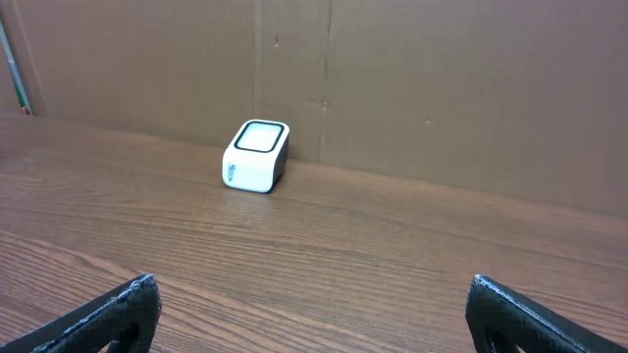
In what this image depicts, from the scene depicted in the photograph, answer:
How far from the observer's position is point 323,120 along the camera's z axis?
2.065ft

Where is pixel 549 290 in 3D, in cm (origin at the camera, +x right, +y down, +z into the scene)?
(27.5, 13.4, 36.4)

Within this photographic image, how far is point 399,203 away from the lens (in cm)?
53.1

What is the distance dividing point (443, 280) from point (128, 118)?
77.6 centimetres

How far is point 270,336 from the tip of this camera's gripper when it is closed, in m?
0.230

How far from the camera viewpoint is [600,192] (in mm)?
531

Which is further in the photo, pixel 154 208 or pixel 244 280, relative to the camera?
pixel 154 208

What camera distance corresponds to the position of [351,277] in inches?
14.40

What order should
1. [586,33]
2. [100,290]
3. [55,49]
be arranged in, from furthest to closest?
[55,49] > [586,33] > [100,290]

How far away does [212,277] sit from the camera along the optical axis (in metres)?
0.353

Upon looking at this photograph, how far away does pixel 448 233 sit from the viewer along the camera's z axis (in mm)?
459

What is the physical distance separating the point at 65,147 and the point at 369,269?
67.2 cm

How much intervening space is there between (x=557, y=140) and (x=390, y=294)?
412 millimetres

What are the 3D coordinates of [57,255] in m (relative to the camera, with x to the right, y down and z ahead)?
(-0.297, 0.094, 0.369)

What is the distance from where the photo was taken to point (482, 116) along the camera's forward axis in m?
0.541

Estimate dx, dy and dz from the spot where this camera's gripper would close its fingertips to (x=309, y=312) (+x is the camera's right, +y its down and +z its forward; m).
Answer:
(-0.001, 0.103, 0.224)

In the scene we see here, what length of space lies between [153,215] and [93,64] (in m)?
0.524

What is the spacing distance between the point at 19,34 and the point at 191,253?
0.833 meters

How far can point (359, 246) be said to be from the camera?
16.54 inches

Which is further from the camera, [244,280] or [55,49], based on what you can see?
[55,49]

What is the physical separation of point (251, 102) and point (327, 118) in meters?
0.164

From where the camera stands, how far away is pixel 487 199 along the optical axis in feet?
1.838

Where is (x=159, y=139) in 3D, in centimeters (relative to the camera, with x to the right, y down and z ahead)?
(-35.4, -8.2, 73.9)

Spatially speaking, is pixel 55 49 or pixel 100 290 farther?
pixel 55 49

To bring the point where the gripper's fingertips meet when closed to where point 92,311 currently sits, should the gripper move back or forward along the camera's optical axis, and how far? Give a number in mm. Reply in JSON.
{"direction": "back", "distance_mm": 25}

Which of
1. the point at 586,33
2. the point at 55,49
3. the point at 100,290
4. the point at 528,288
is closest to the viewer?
the point at 100,290

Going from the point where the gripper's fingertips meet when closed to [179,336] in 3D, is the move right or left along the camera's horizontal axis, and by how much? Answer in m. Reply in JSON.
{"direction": "left", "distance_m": 0.119}
